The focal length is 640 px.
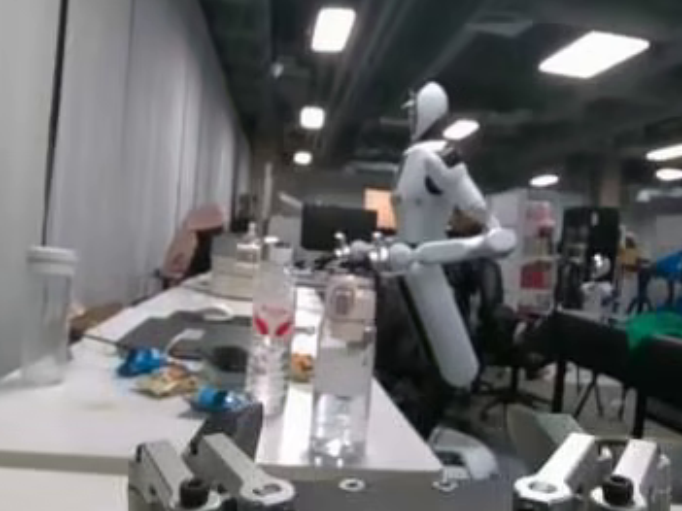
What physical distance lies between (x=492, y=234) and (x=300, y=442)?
1503 mm

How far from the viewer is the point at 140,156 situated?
4.643m

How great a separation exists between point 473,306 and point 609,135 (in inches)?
193.33

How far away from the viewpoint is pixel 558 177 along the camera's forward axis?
804.4 cm

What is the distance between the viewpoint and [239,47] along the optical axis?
7725 millimetres

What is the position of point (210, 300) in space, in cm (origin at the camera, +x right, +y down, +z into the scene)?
(-44.6, 15.3, 219.7)

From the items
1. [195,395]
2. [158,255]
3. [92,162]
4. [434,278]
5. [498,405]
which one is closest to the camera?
[195,395]

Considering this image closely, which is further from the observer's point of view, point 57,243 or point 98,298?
point 98,298

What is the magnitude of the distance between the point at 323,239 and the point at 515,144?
4337mm

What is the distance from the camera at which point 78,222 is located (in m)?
3.411

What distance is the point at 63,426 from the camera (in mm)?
742

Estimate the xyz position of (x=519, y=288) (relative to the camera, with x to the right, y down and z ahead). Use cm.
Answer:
(153.3, 28.4, 548.2)

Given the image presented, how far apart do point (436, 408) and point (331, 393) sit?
1.842 meters

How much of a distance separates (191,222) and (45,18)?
215.5 centimetres

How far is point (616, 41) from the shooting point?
612.1 cm

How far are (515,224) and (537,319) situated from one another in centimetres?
162.9

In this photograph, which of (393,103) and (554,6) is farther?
(393,103)

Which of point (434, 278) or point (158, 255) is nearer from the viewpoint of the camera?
point (434, 278)

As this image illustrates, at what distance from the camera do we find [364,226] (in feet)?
15.243

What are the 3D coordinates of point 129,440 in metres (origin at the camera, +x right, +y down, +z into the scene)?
(-0.238, 0.207, 0.717)

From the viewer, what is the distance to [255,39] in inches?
292.43

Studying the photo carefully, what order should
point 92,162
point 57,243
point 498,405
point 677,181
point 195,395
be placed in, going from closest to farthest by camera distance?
point 195,395 → point 57,243 → point 92,162 → point 498,405 → point 677,181

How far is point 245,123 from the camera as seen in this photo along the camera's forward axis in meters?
8.663
